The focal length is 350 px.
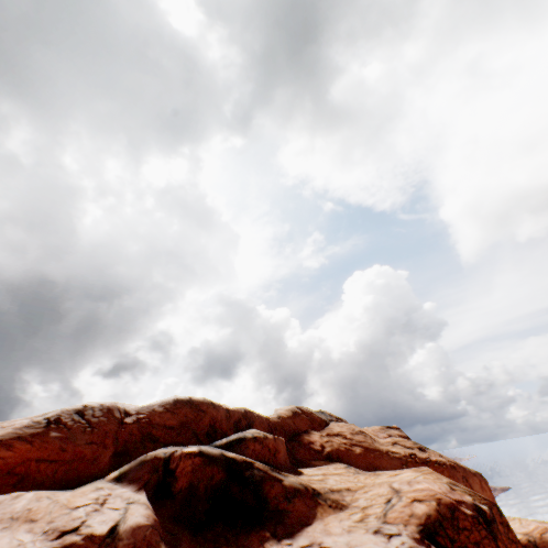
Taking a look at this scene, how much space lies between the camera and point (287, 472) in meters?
21.5

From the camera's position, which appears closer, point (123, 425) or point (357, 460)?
point (123, 425)

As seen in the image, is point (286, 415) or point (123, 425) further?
point (286, 415)

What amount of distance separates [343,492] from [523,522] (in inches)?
1282

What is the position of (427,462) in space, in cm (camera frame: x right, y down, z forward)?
(1367, 1747, 3056)

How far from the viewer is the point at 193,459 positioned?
59.2 ft

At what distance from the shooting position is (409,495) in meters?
17.9

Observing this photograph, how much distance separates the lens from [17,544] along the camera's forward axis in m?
11.6

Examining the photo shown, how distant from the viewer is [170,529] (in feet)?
49.2

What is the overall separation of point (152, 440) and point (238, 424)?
6.92m

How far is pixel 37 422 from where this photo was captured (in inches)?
830

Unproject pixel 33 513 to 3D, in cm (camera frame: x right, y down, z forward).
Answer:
(-1021, 1040, 1365)

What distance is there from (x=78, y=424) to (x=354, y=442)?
23002 mm

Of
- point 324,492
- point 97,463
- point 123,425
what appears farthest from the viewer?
point 123,425

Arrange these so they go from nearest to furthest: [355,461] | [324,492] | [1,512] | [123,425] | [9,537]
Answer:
[9,537] < [1,512] < [324,492] < [123,425] < [355,461]

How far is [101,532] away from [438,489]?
17009 mm

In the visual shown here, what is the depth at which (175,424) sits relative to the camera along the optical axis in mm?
23891

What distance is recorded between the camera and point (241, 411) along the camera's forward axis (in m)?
28.3

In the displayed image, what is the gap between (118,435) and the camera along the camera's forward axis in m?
22.2

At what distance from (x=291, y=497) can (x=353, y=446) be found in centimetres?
1412

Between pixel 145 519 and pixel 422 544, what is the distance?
1190cm

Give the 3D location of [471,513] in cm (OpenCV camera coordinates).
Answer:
(961, 1199, 1653)

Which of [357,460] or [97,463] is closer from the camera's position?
[97,463]
